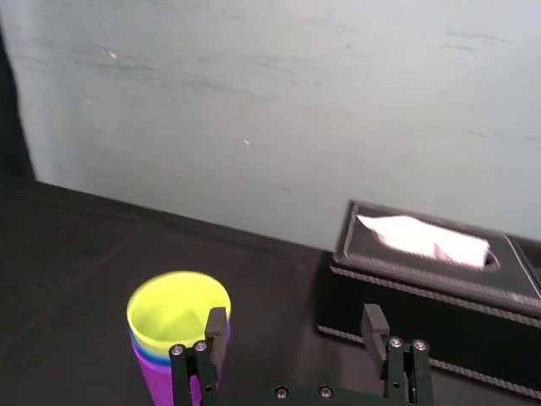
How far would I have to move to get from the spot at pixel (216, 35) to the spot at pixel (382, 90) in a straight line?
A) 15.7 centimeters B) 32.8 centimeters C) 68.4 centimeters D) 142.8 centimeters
B
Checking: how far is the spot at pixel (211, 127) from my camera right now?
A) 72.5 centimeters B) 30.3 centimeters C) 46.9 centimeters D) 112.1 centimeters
A
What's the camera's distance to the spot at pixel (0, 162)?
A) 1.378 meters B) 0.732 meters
B
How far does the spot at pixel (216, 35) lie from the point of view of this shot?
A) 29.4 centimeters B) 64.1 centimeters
B
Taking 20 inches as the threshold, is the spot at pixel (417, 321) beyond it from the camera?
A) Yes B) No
B
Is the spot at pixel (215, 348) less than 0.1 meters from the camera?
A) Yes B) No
B
